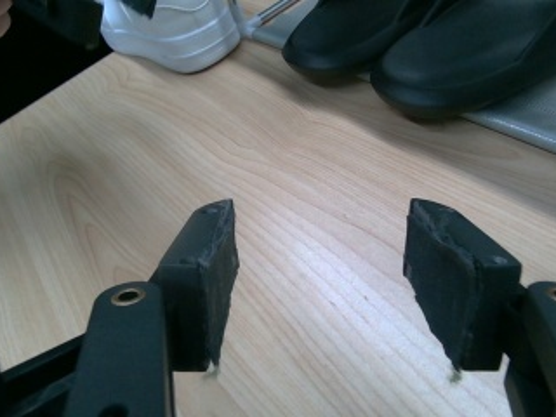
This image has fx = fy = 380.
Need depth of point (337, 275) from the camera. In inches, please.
About 8 in.
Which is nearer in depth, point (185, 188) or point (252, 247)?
Point (252, 247).
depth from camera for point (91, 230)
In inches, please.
About 12 in.
